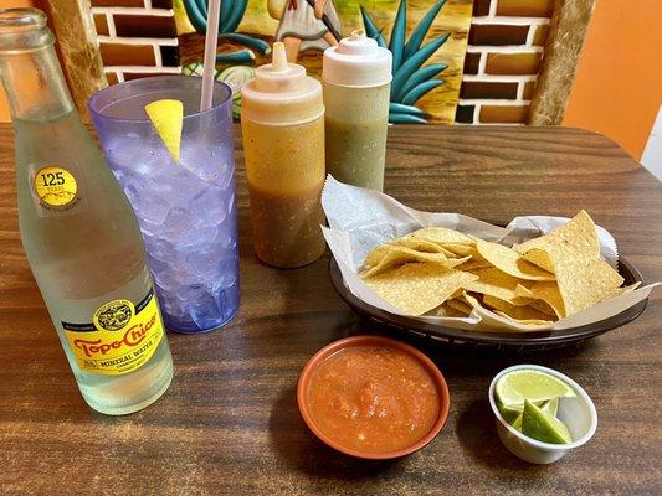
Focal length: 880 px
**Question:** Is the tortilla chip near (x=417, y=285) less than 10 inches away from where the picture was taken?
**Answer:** Nope.

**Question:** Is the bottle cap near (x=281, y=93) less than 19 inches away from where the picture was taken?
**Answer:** Nope.

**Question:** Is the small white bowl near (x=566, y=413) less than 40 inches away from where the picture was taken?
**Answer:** Yep.

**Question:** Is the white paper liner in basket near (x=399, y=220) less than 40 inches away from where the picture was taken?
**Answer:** Yep.

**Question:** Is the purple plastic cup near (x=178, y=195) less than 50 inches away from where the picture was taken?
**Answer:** Yep.

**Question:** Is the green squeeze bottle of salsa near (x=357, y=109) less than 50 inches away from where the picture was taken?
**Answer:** Yep.

